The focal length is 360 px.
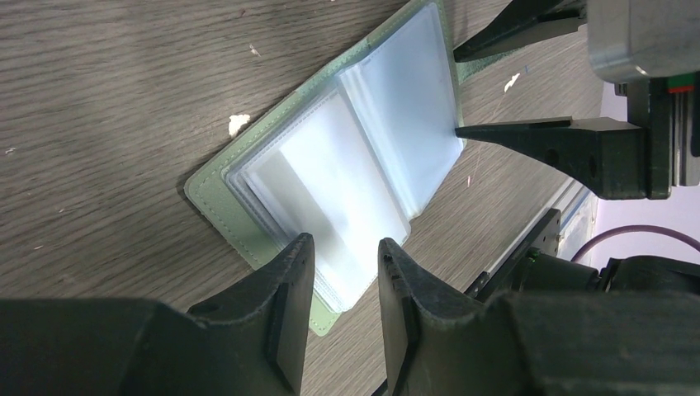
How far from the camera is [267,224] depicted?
14.4cm

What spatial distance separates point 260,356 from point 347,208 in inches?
4.43

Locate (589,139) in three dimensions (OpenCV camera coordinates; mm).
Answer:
(88, -23, 129)

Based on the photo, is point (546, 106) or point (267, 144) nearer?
point (267, 144)

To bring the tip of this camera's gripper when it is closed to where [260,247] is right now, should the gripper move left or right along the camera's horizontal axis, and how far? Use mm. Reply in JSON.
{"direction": "left", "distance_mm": 34}

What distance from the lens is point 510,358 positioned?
33 mm

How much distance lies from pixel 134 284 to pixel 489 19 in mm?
252

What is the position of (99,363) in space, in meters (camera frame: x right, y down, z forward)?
(-0.022, 0.014, 0.031)

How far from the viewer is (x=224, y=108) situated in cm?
12.6

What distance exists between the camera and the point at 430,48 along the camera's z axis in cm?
18.8

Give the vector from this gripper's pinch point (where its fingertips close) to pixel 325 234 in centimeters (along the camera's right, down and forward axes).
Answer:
(-0.9, -0.2, 1.5)

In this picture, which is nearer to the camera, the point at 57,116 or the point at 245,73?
the point at 57,116

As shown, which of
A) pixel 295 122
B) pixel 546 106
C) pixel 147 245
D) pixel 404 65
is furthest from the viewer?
pixel 546 106

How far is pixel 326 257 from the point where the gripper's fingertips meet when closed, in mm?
22

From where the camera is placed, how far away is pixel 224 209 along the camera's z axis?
0.13 metres

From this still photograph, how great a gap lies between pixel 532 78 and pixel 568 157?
0.20 metres

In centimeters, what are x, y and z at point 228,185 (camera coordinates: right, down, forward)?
(-4.5, -0.6, 13.1)

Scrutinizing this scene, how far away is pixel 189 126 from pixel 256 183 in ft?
0.10

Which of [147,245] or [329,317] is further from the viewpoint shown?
[329,317]

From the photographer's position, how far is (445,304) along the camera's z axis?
7.6 cm

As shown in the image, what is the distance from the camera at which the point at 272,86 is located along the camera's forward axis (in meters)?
0.14

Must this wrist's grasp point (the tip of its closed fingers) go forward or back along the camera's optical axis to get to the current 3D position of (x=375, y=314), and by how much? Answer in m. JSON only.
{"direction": "forward", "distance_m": 0.067}

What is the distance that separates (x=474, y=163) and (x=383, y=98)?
0.12 meters

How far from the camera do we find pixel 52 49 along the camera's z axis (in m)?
0.09

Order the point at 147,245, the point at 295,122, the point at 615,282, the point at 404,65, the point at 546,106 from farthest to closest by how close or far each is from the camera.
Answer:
the point at 546,106 > the point at 615,282 > the point at 404,65 > the point at 295,122 > the point at 147,245

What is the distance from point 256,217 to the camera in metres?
0.14

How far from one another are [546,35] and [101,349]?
208 millimetres
